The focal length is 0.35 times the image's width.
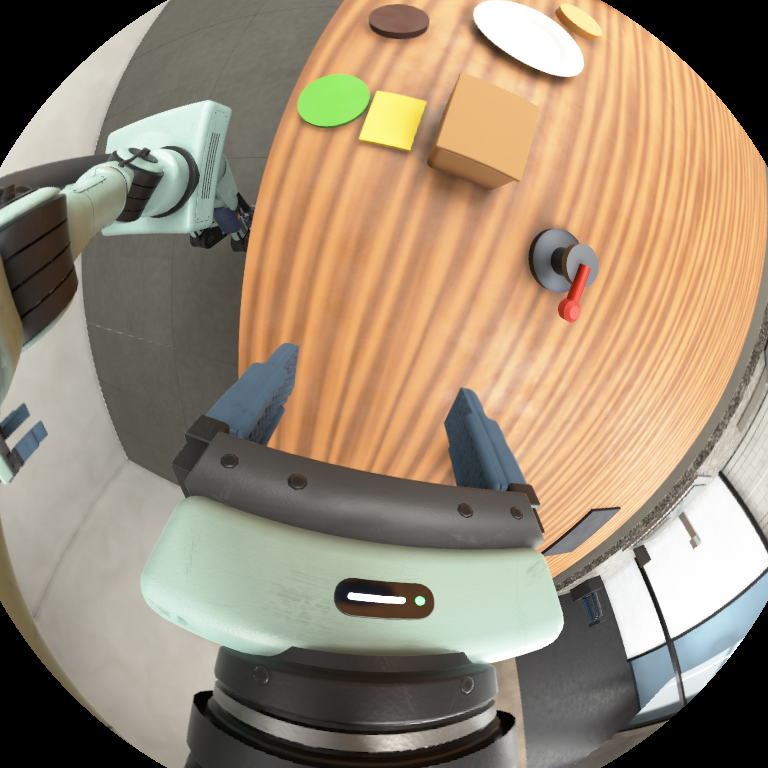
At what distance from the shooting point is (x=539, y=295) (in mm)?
348

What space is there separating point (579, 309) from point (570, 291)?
0.086ft

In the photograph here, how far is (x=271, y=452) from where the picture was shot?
0.204 feet

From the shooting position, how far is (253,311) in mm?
370

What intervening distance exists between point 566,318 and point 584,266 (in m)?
0.075

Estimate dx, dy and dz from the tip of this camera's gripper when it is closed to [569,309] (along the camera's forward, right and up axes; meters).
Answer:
(0.116, 0.238, 0.096)

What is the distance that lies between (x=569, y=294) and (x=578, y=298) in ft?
0.044

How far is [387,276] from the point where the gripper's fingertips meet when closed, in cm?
24.5

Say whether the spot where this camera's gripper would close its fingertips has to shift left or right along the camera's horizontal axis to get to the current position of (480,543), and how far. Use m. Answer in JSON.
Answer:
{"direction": "right", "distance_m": 0.028}

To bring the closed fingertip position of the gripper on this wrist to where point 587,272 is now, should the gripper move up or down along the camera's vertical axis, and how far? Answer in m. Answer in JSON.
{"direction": "up", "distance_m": 0.144}

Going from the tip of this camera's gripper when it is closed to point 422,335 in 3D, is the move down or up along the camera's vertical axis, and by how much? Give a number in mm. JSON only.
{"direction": "up", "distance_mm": 74}

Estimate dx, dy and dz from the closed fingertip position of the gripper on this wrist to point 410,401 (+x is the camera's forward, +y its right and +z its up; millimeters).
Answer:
(293, 49, -28)

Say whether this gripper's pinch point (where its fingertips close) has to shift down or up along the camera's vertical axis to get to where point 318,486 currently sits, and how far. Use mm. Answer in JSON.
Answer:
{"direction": "down", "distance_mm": 22}

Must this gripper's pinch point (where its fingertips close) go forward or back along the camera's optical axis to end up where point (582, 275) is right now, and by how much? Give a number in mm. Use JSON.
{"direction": "forward", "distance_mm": 99}

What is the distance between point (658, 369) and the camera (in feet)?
1.307

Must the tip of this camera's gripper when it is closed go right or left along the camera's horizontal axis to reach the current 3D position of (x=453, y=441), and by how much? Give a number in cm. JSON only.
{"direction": "right", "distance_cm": 4.3}

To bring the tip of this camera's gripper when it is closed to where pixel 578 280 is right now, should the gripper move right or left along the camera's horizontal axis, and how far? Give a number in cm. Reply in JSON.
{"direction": "right", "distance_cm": 25.2}

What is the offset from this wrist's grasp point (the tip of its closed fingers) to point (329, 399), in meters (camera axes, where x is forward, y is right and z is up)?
(0.294, -0.089, -0.025)

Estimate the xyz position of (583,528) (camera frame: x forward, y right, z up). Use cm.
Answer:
(71.6, 77.2, -55.9)

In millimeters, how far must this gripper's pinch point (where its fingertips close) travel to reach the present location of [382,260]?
249
